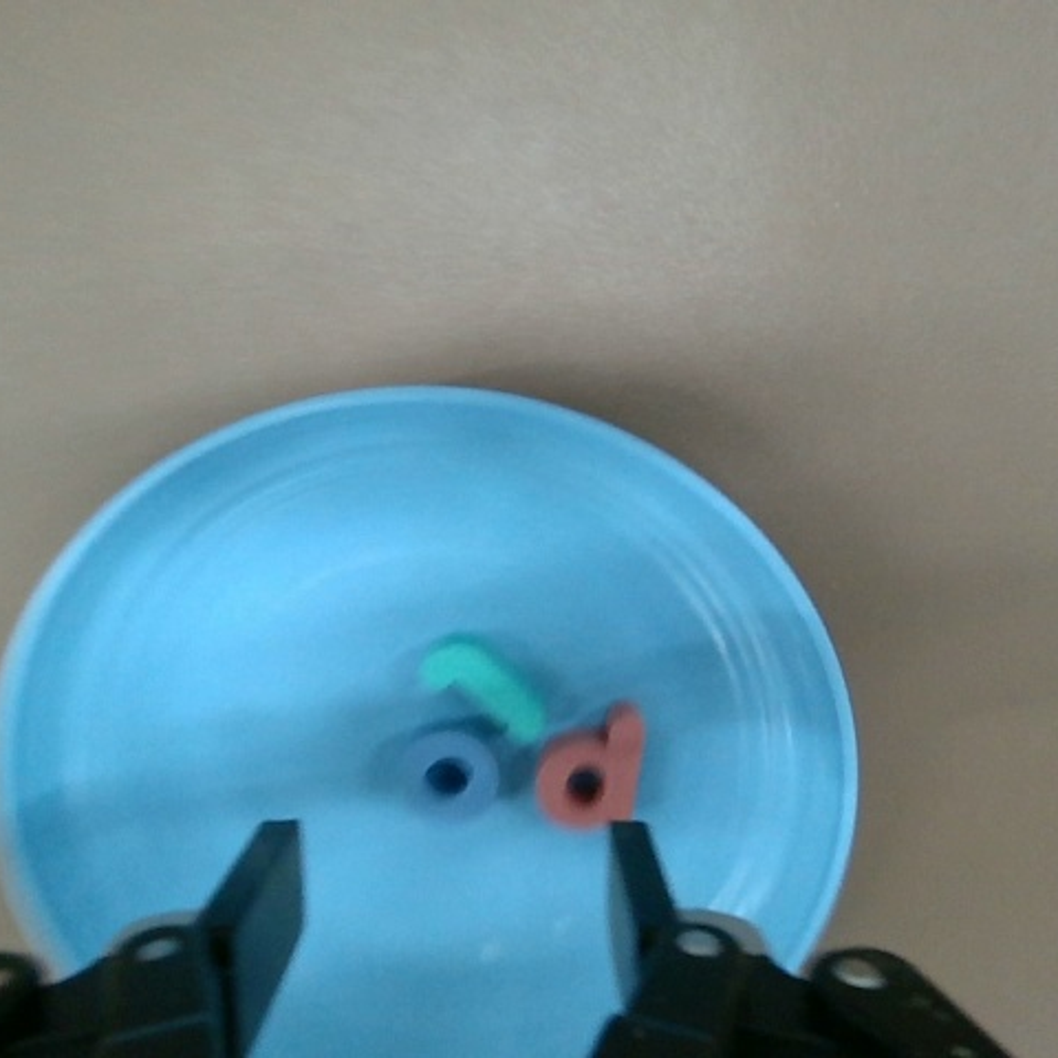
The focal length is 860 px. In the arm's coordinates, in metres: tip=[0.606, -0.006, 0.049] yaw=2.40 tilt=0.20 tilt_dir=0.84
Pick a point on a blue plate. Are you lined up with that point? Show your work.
Blue plate: at (208, 673)
Going straight down, the gripper lands at: (462, 759)
Gap right in the picture: about -0.059 m
Gap up in the picture: about 0.022 m
Picture right, in the arm's axes = (cos(yaw), sin(yaw)) = (cos(2.40), sin(2.40)) = (-0.737, 0.675)
Picture up, in the arm's axes = (-sin(yaw), cos(yaw)) = (-0.675, -0.737)
Move = gap right * picture right + gap up * picture up = -0.059 * (-0.737, 0.675) + 0.022 * (-0.675, -0.737) = (0.029, -0.056) m
Goal = tip + move = (0.606, -0.006) + (0.029, -0.056) = (0.635, -0.062) m
Distance to move = sqrt(0.029^2 + (-0.056)^2) = 0.063 m
Lined up (within 0.02 m)? 0.063 >= 0.02, so no
